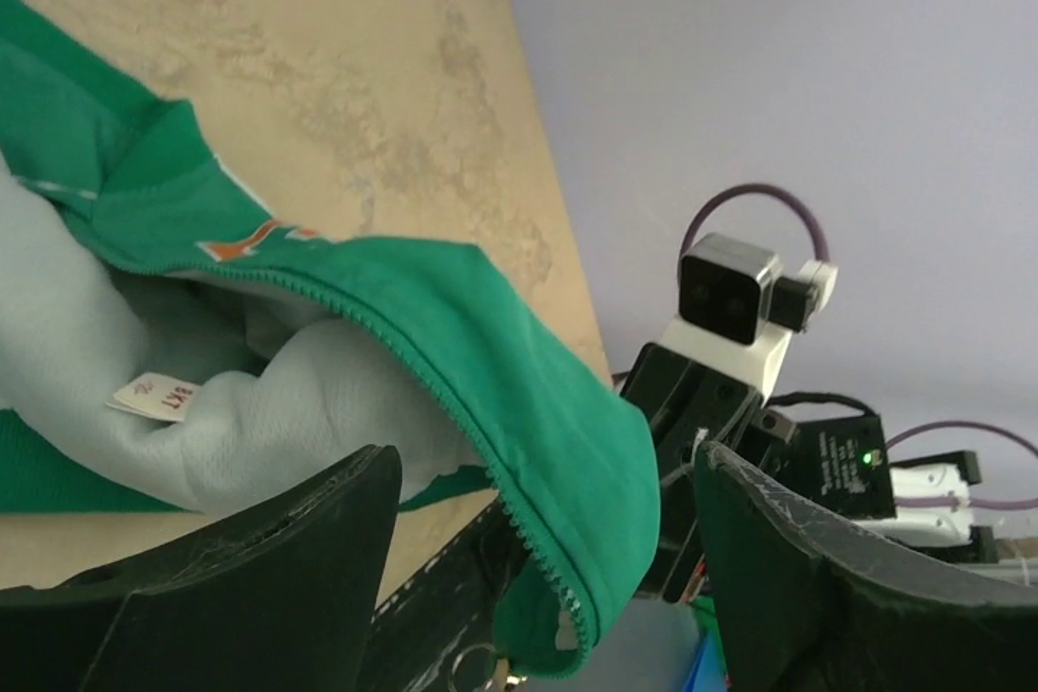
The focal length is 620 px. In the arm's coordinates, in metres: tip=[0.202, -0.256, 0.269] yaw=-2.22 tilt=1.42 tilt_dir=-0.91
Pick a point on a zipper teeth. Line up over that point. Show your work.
Zipper teeth: pixel (539, 555)
Where the gripper would land: (36, 534)
Gap right in the picture: about 0.019 m
Gap up in the picture: about -0.020 m
Picture right, in the arm's axes = (cos(yaw), sin(yaw)) = (cos(-2.22), sin(-2.22)) = (-0.605, -0.797)
Picture up, in the arm's axes = (-sin(yaw), cos(yaw)) = (0.797, -0.605)
Move = gap right * picture right + gap up * picture up = 0.019 * (-0.605, -0.797) + (-0.020) * (0.797, -0.605) = (-0.027, -0.003) m
Goal = tip + move = (0.202, -0.256) + (-0.027, -0.003) = (0.175, -0.259) m
Length of the move = sqrt((-0.027)^2 + (-0.003)^2) = 0.027 m
Lined up already (within 0.02 m)? 0.027 >= 0.02, so no
